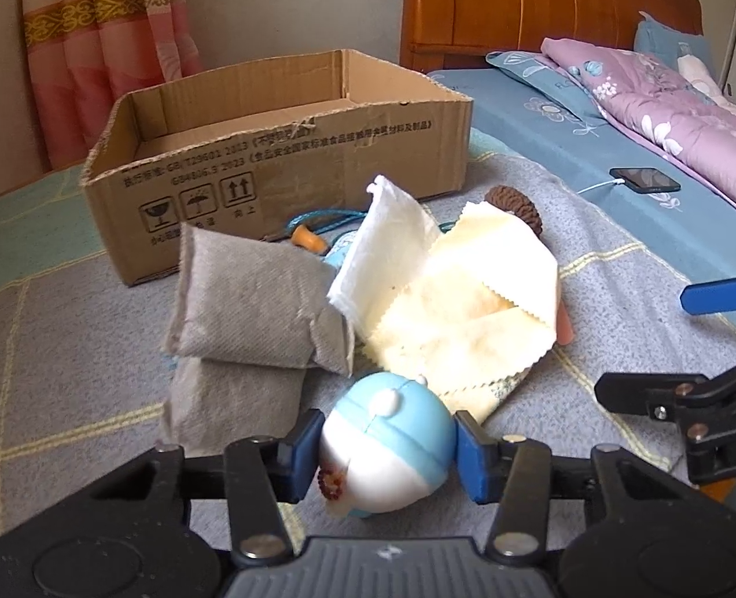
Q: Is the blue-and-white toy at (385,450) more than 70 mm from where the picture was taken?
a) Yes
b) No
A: a)
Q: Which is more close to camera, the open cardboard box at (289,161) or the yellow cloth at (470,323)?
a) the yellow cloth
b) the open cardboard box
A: a)
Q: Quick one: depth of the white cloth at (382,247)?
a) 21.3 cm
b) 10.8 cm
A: a)
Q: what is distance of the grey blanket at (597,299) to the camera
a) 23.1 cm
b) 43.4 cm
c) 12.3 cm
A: a)
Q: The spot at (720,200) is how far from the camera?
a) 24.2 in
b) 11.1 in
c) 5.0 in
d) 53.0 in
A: a)
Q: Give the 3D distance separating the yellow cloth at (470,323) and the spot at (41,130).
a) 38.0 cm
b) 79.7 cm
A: b)
